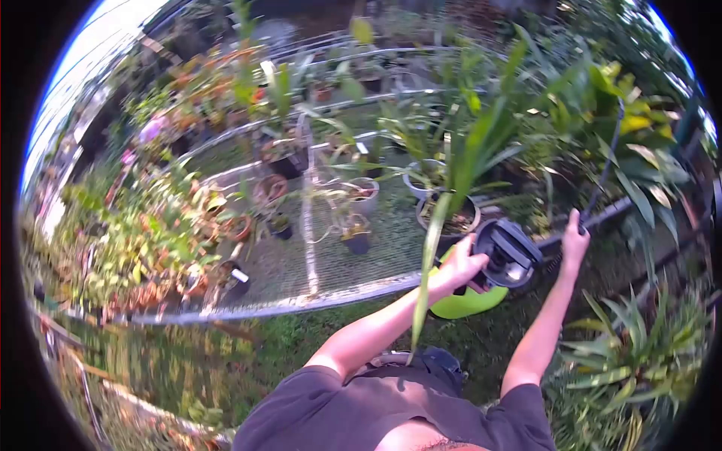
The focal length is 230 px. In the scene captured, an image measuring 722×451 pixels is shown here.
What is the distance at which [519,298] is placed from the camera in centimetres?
122.4

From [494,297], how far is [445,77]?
1.723m

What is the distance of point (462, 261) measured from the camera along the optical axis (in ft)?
1.215

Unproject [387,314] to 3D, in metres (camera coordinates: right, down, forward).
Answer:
(0.023, 0.147, 0.390)

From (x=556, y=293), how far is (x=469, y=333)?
1098mm

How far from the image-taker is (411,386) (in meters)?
0.338

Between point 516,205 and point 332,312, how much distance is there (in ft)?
4.185

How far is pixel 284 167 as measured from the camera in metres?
1.044

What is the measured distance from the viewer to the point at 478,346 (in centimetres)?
124.1

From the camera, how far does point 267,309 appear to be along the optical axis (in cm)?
81.8

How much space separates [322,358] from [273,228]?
2.415 ft

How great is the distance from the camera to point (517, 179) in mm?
969

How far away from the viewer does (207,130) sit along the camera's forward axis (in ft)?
4.748

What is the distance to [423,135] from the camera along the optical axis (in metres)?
1.009

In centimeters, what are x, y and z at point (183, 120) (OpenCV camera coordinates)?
(-153.6, -89.2, 122.1)

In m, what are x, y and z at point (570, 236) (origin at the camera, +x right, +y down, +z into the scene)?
(0.395, 0.011, 0.340)
